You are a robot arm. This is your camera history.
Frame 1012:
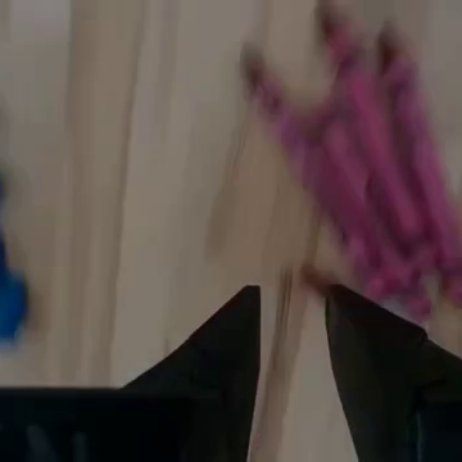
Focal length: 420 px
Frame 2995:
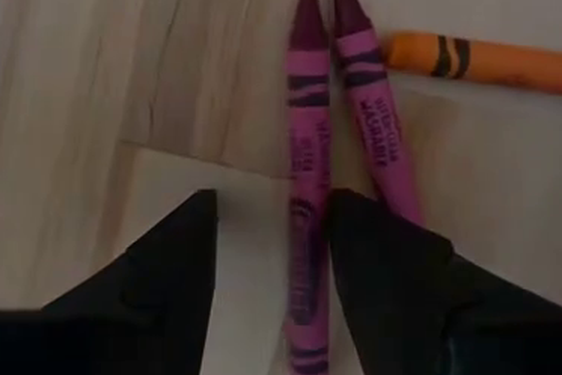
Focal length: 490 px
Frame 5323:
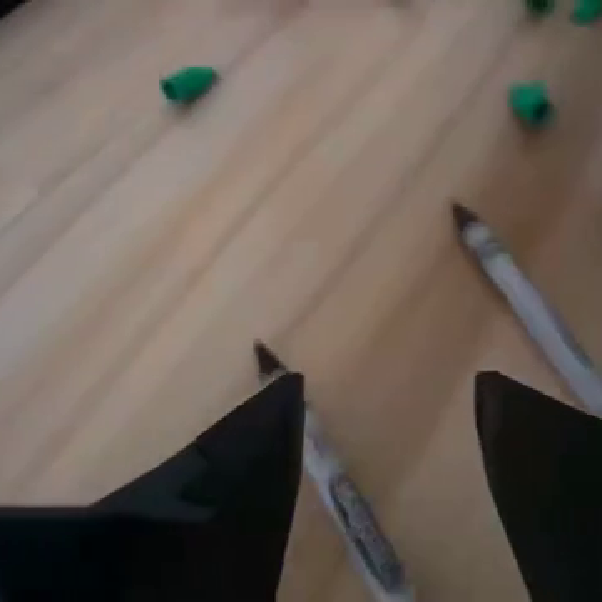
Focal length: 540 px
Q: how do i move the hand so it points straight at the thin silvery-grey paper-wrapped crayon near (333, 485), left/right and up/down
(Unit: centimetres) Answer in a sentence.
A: Adjust 1.4cm left and 3.7cm down.
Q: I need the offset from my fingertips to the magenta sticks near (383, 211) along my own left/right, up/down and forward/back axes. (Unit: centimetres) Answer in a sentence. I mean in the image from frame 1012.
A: 2.7cm right, 1.9cm up and 2.6cm forward to get there.
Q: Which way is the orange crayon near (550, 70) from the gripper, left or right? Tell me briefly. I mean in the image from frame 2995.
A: Right.
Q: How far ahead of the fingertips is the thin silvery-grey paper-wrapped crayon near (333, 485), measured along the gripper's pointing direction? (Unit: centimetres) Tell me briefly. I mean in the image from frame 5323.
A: 2.0cm.
